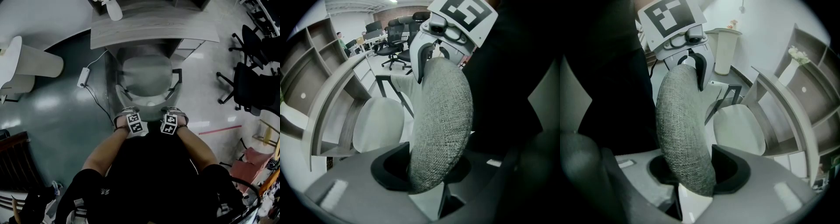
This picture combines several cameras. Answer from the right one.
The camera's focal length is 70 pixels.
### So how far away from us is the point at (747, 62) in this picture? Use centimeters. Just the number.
81.9

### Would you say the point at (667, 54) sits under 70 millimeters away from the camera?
No

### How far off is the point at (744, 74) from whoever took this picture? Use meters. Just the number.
0.985

